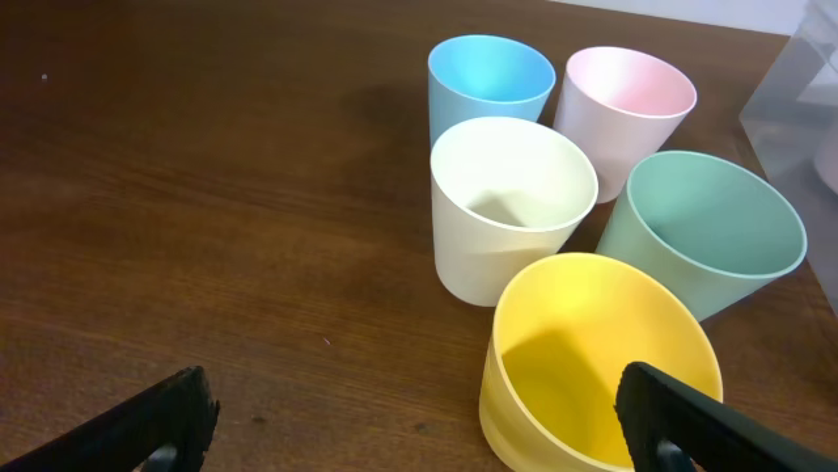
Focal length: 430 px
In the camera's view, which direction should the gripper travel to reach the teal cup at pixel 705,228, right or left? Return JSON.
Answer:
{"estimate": "right"}
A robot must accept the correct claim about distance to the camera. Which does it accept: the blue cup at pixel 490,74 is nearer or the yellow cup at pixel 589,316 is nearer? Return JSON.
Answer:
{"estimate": "the yellow cup is nearer"}
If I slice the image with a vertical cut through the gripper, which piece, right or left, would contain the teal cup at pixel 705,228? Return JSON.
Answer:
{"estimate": "right"}
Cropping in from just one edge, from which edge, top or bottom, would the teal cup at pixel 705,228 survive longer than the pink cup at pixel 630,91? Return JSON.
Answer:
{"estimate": "top"}
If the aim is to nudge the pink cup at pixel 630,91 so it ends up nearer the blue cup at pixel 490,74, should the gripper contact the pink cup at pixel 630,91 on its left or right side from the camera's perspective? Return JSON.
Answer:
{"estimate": "right"}
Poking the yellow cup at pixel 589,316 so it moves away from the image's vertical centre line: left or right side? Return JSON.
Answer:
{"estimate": "left"}
